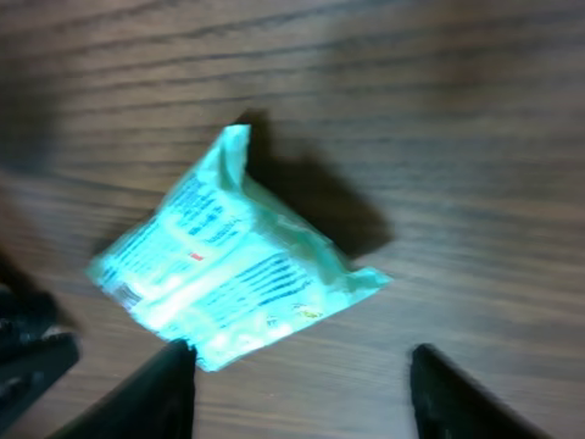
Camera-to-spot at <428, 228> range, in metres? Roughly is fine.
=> 0.14 m
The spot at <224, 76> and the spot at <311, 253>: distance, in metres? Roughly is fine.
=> 0.07 m
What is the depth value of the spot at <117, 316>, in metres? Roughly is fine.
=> 0.23 m
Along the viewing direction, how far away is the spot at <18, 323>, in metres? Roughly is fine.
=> 0.17 m
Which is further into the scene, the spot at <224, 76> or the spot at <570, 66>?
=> The spot at <224, 76>
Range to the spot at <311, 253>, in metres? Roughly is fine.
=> 0.13 m
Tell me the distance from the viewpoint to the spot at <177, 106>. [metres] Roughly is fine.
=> 0.14 m
